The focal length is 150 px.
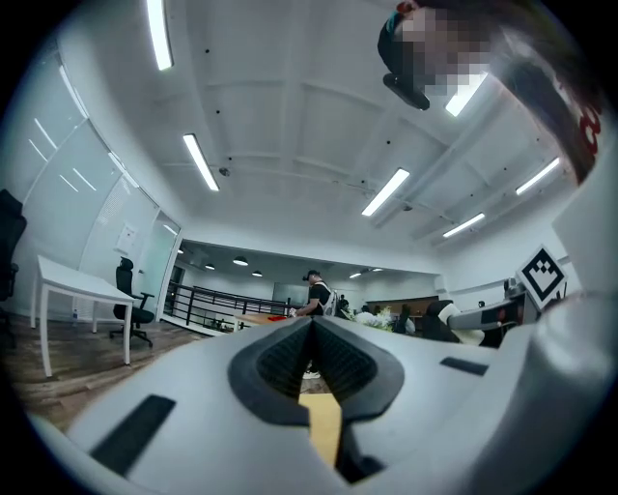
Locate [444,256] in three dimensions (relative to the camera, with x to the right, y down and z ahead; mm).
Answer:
(4924, 363, 4190)

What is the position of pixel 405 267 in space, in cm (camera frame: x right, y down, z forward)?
(275.2, 59.5, 374.9)

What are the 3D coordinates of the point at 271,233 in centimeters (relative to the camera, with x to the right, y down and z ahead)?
(-90.2, -31.6, 339.1)

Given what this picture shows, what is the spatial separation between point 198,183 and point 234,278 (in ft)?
10.975

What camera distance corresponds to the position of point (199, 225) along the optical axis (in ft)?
10.244

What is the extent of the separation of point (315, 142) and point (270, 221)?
2.040 m

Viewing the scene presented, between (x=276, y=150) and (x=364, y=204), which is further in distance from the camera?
(x=364, y=204)

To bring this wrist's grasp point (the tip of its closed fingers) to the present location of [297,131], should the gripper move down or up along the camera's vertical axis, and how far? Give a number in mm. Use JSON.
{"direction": "up", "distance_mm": 1985}

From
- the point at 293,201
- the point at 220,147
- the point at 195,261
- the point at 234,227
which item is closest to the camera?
the point at 220,147

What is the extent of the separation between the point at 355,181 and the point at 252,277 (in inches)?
176.23

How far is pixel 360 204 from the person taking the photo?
359.4 cm

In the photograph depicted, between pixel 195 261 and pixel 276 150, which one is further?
pixel 195 261

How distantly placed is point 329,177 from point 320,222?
1.177 metres

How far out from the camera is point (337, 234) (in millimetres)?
3695

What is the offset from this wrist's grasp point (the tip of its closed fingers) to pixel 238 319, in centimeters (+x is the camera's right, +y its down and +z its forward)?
(-97.5, 94.3, 164.8)

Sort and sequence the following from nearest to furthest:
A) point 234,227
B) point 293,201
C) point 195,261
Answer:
point 234,227 < point 293,201 < point 195,261

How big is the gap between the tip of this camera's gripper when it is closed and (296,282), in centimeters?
527.3

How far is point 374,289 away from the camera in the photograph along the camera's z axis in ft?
17.281

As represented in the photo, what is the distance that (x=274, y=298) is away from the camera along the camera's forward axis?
490.6 cm

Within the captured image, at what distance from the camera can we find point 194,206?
125.48 inches

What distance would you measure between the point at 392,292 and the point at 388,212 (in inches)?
134.25

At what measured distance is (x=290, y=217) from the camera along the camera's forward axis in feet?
11.892

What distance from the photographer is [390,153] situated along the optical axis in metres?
2.177

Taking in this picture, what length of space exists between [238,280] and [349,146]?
515.6cm

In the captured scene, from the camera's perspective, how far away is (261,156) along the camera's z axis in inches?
99.43

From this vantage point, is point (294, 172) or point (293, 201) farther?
point (293, 201)

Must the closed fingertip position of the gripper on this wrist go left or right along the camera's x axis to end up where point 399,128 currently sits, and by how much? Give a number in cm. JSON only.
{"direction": "right", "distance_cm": 142.8}
